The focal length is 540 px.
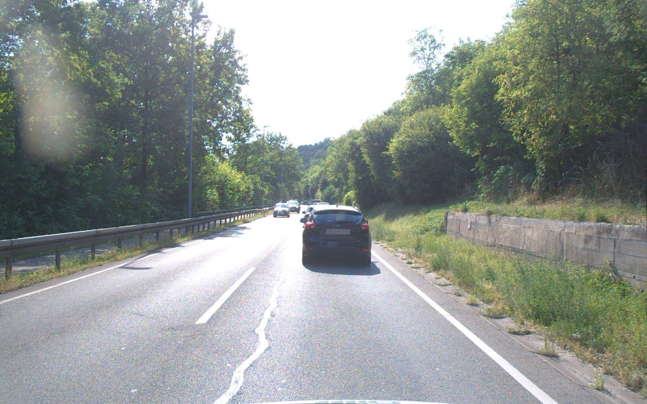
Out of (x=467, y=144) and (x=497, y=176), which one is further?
(x=467, y=144)

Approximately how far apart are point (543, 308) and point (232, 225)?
30.0m

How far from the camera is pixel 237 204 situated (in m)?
60.0

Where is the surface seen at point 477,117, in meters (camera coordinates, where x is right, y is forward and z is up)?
(6.54, 23.94, 3.40)

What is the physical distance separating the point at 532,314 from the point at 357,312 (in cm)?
236

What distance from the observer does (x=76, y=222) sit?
21.1m

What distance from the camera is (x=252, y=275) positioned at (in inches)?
449

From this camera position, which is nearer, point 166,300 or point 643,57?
point 166,300

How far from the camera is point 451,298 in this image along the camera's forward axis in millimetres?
9121

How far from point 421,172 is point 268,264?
21.0 m

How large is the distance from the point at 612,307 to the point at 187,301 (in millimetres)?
6101

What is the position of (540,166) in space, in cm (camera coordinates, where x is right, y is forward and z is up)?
(661, 1703, 95)

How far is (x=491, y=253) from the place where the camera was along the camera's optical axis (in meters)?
14.3

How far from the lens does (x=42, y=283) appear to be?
10.3m

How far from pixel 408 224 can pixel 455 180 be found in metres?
3.70

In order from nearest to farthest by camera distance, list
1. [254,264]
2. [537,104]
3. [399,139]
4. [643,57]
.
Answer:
[643,57] < [254,264] < [537,104] < [399,139]

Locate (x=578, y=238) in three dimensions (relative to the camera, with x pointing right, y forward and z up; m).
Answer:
(4.58, 9.97, -0.69)

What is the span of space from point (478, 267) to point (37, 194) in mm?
13299

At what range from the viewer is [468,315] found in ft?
25.3

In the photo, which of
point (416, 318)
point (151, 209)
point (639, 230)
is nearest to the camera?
point (416, 318)

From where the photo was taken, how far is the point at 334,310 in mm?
7756

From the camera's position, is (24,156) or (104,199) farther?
(104,199)

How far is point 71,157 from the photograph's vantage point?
19.8m
